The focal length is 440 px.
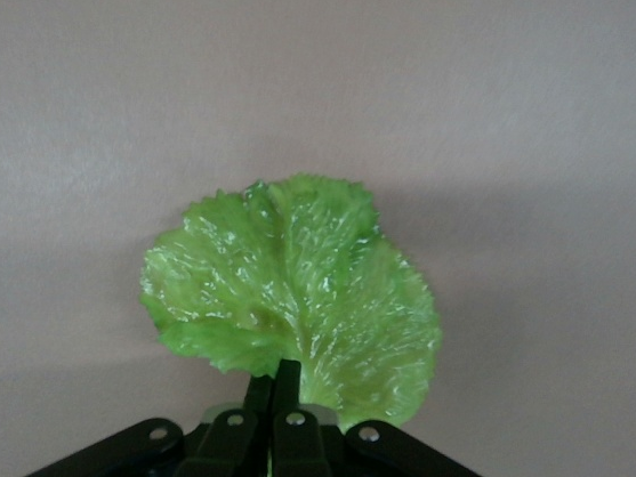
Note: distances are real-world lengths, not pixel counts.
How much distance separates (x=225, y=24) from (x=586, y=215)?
19.0 centimetres

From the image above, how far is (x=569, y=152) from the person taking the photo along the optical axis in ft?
0.698

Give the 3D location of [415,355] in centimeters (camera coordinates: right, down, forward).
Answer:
(3.8, 4.6, 17.5)

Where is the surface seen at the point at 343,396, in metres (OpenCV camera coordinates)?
(0.009, 0.058, 0.163)

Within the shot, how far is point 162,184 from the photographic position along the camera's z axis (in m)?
0.189

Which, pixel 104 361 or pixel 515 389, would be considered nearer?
pixel 104 361

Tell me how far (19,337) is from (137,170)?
8.9 cm

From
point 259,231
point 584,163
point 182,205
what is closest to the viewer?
point 259,231

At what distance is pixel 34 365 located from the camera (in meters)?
0.189

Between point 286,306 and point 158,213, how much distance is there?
72mm

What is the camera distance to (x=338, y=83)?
0.640 ft

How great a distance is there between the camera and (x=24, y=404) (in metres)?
0.190

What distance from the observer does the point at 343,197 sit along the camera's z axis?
6.87 inches

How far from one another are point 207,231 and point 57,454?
0.127 meters

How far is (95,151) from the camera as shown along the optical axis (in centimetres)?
18.4

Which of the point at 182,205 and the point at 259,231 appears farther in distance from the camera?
the point at 182,205

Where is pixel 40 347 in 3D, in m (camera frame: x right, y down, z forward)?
(-0.122, 0.048, 0.189)

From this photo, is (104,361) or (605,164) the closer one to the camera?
(104,361)

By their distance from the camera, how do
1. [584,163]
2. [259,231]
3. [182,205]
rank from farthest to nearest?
[584,163] > [182,205] > [259,231]

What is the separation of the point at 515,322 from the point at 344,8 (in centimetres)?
16.7

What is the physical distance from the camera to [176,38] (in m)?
0.184

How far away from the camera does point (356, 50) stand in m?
0.195

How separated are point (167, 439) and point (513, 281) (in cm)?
17.2
